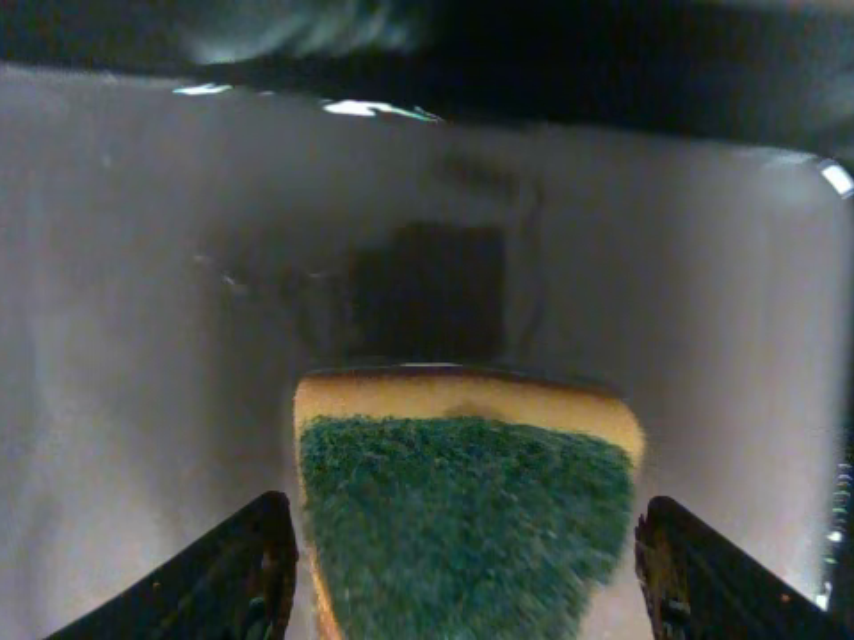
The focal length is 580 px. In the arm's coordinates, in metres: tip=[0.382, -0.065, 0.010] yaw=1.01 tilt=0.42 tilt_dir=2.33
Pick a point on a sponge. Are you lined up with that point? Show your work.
Sponge: pixel (463, 480)
Spot straight below the gripper: (461, 525)
Gap right in the image ≈ -0.001 m
Gap up in the image ≈ 0.011 m
Image right, in the arm's axes = (cos(yaw), sin(yaw)) = (cos(1.01), sin(1.01)) = (0.532, 0.847)
Image up, in the arm's axes = (-sin(yaw), cos(yaw)) = (-0.847, 0.532)
Move = gap right * image right + gap up * image up = -0.001 * (0.532, 0.847) + 0.011 * (-0.847, 0.532) = (-0.010, 0.005) m
Goal = tip + move = (0.382, -0.065) + (-0.010, 0.005) = (0.372, -0.060) m
Length of the move = sqrt((-0.010)^2 + 0.005^2) = 0.011 m
Lined up (within 0.02 m)? 0.011 < 0.02, so yes
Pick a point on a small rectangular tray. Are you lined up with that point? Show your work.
Small rectangular tray: pixel (72, 320)
Spot straight below the gripper: (461, 525)
Gap right in the image ≈ -0.069 m
Gap up in the image ≈ 0.032 m
Image right, in the arm's axes = (cos(yaw), sin(yaw)) = (cos(1.01), sin(1.01)) = (0.532, 0.847)
Image up, in the arm's axes = (-sin(yaw), cos(yaw)) = (-0.847, 0.532)
Move = gap right * image right + gap up * image up = -0.069 * (0.532, 0.847) + 0.032 * (-0.847, 0.532) = (-0.064, -0.041) m
Goal = tip + move = (0.382, -0.065) + (-0.064, -0.041) = (0.318, -0.106) m
Length of the move = sqrt((-0.064)^2 + (-0.041)^2) = 0.076 m
Lined up (within 0.02 m)? 0.076 >= 0.02, so no
